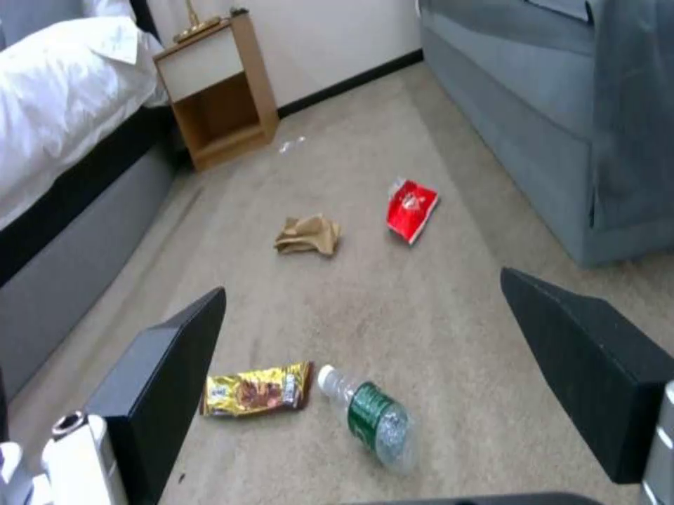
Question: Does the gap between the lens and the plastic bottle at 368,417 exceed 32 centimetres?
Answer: yes

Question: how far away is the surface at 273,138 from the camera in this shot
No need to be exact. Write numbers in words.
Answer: one hundred seventy-three centimetres

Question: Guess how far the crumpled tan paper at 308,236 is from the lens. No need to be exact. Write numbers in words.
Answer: eighty-five centimetres

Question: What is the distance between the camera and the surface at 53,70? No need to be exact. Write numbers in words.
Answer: one hundred eight centimetres

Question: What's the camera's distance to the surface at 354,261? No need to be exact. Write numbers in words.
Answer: seventy-nine centimetres

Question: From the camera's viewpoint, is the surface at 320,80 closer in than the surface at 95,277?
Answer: no

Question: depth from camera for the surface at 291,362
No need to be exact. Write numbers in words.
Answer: sixty-three centimetres

